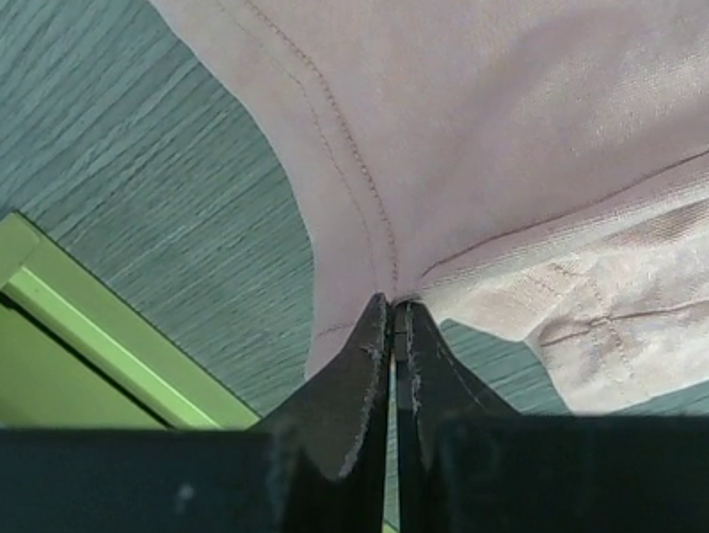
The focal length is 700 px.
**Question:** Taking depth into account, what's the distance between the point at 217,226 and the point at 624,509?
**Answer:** 21.3 cm.

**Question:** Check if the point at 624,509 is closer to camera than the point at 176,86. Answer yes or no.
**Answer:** Yes.

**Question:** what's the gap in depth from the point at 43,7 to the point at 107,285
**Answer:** 7.4 cm.

